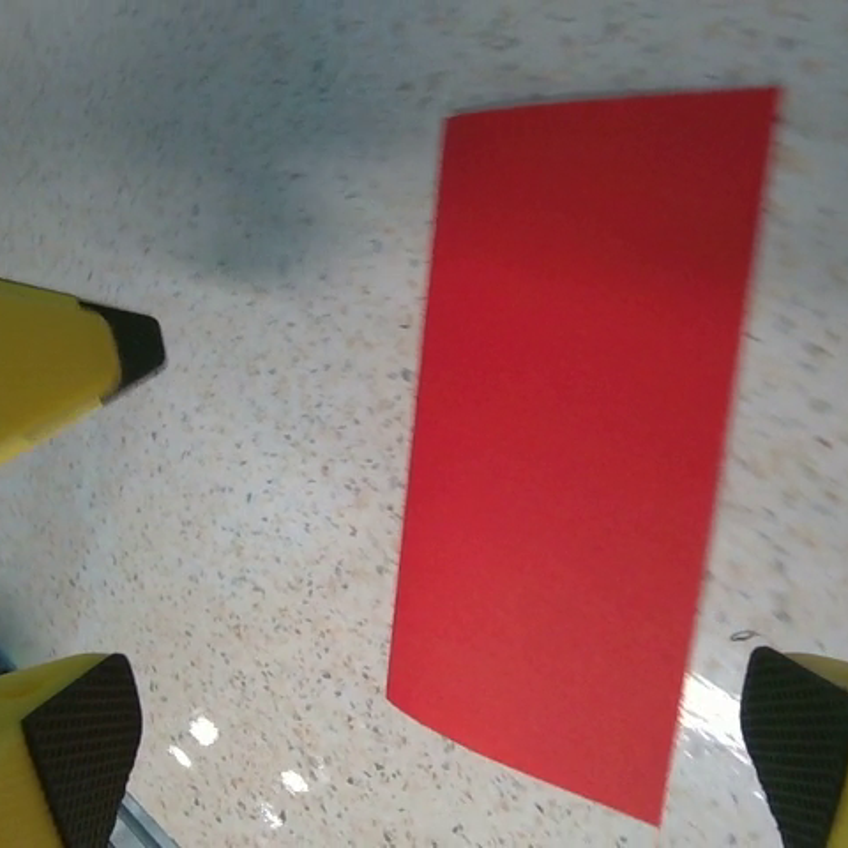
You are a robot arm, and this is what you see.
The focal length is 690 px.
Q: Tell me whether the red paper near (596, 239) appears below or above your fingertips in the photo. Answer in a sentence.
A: In the photo, the red paper near (596, 239) is above the fingertips.
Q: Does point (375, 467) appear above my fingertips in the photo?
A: Yes.
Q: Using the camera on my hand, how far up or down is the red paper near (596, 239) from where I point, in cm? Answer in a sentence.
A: That's 3.6 cm up, gripper frame.
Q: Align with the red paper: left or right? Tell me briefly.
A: My answer: right.
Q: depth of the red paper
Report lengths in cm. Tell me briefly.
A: Close to 18.7 cm.
